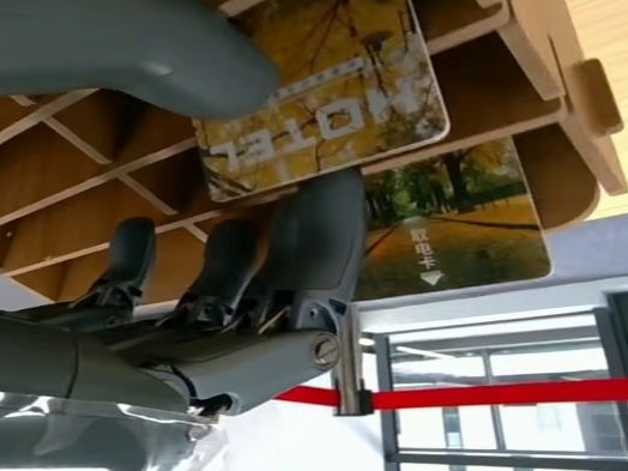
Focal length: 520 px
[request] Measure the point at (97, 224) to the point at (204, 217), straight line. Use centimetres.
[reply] About 5.2cm.
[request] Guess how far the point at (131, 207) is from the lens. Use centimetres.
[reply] About 17.7cm.
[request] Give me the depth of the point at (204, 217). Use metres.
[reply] About 0.159m.
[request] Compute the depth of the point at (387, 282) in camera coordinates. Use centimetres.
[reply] About 16.3cm.
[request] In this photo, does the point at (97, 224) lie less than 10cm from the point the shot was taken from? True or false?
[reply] False.
